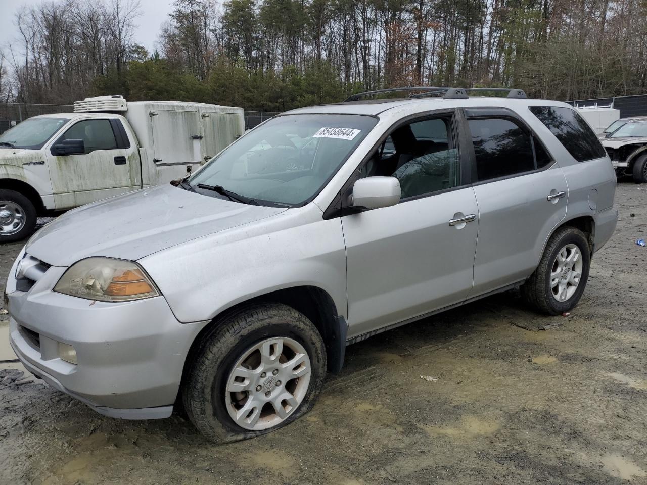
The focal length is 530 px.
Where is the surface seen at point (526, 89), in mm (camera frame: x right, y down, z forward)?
(13579, -10264, 35719)

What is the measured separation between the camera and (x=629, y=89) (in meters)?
31.6

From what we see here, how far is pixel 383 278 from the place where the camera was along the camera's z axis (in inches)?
126

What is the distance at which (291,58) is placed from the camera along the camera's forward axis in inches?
1911

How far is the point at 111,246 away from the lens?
2602mm

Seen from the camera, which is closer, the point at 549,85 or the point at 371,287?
the point at 371,287

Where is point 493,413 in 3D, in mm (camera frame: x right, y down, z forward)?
(995, 1001, 3133)

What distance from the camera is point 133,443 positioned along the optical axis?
9.38 ft

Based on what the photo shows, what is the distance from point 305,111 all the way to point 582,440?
280 centimetres

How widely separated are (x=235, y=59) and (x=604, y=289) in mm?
47295

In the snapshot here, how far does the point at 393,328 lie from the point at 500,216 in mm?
1117

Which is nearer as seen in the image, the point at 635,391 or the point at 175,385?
the point at 175,385

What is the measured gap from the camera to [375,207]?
2.94 m

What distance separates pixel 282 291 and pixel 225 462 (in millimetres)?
912

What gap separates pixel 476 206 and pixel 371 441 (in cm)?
171

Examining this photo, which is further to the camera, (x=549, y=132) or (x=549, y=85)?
(x=549, y=85)

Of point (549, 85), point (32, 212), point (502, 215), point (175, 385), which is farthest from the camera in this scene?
point (549, 85)

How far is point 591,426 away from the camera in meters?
2.99

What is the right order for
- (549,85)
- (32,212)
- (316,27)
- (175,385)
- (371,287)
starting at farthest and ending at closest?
(316,27), (549,85), (32,212), (371,287), (175,385)

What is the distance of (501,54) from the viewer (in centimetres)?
4350

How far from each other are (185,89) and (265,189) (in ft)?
117

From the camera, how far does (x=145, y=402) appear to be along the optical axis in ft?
8.25

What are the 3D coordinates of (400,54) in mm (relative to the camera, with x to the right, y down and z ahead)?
(6540, -16037, 45594)
